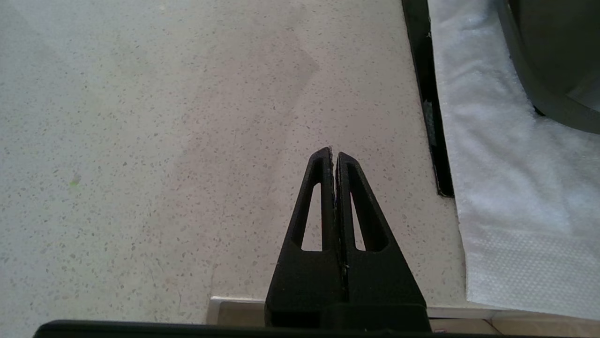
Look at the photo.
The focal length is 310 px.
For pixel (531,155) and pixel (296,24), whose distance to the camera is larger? pixel (296,24)
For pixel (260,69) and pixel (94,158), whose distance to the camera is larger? pixel (260,69)
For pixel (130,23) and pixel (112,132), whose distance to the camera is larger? pixel (130,23)
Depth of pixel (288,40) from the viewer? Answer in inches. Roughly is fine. approx. 16 inches
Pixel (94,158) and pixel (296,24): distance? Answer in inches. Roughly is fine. approx. 12 inches
